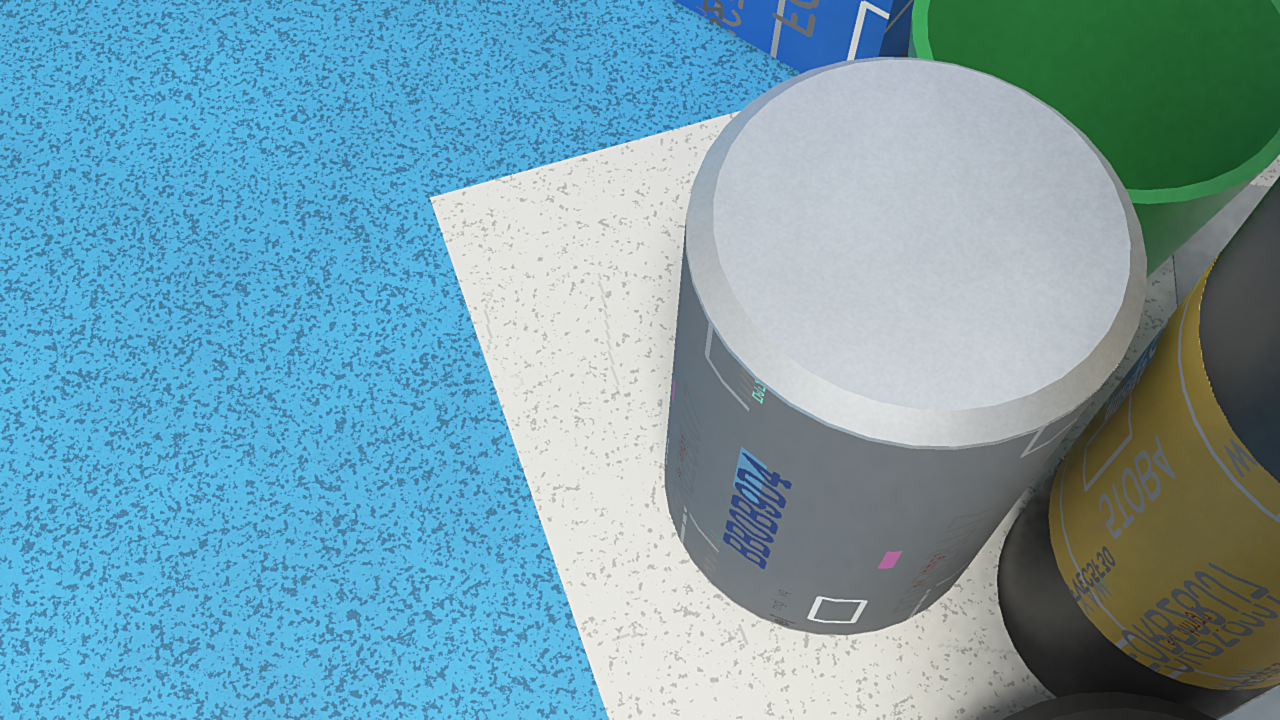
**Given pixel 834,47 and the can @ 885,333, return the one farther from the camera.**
Pixel 834,47

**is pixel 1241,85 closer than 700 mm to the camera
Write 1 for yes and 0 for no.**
1

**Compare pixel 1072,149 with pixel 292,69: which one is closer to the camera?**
Pixel 1072,149

